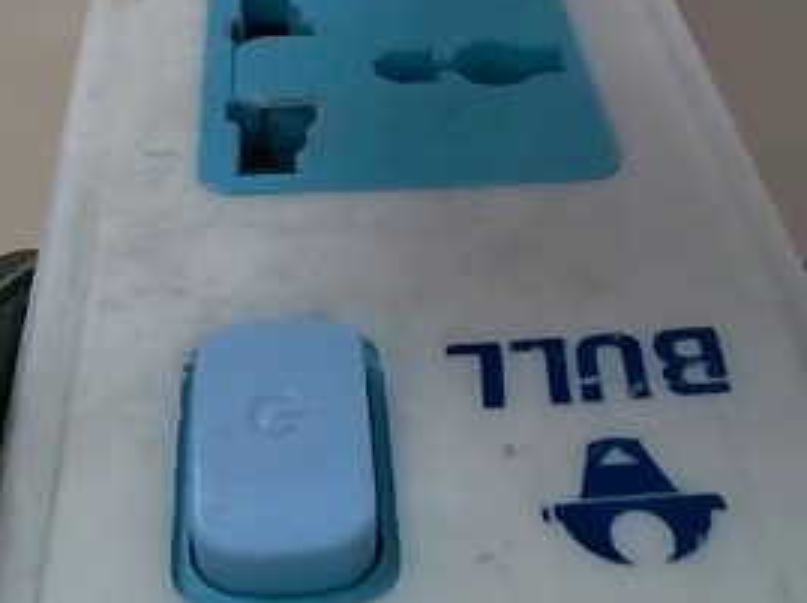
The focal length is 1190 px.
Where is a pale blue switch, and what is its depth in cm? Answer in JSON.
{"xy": [283, 496], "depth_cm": 6.5}
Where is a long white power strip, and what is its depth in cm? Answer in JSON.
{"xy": [598, 346], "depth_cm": 7.4}
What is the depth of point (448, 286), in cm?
7.8
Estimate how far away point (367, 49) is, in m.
0.100
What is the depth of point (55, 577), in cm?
6.4
